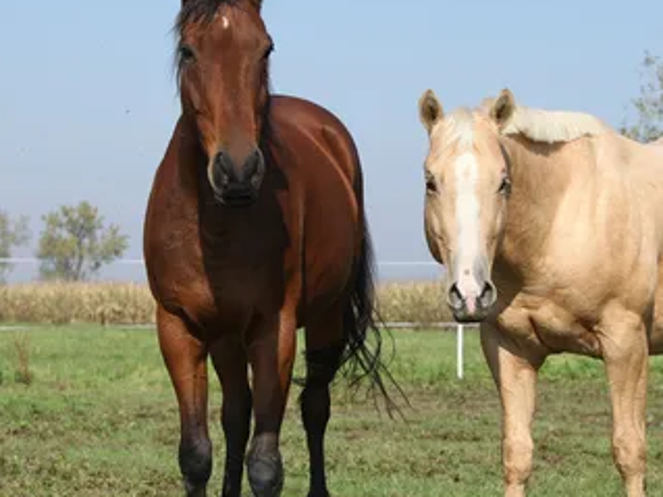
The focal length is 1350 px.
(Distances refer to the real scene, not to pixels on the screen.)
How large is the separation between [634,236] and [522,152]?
2.13 feet

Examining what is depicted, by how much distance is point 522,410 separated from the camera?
589 cm

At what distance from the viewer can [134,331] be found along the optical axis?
2629cm

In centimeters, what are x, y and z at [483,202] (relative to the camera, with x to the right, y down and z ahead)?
(58, -17, 513)

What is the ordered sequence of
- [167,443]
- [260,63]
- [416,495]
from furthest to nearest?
[167,443] → [416,495] → [260,63]

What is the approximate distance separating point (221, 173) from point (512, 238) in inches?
51.5

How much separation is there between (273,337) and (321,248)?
84 cm

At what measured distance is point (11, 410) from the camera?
12861mm

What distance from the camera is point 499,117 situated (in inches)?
215

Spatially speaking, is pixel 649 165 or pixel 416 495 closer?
pixel 649 165

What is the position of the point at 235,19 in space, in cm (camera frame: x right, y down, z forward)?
(-37, -89, 530)

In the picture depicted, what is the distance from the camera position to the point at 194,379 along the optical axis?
574 cm

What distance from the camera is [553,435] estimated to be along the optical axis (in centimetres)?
1134

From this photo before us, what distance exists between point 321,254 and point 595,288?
1.41 m

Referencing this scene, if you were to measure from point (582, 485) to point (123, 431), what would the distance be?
4.21m

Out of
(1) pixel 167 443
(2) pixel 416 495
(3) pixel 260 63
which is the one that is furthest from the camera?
(1) pixel 167 443

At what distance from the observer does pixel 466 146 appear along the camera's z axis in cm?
522

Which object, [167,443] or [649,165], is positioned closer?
[649,165]

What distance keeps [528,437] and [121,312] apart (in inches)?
1135

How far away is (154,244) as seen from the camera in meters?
5.67

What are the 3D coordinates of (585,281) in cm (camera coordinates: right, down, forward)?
(106, 14, 560)

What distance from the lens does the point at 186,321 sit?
5.71m
